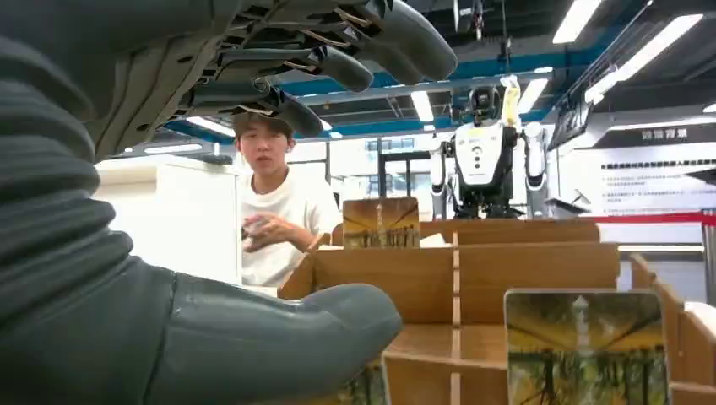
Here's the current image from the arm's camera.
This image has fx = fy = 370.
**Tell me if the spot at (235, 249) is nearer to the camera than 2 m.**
Yes.

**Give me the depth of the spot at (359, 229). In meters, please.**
0.260 m.

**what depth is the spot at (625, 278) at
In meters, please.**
0.212 m.

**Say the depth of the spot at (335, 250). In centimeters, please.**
25.7 cm.

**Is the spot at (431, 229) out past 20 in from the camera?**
No.

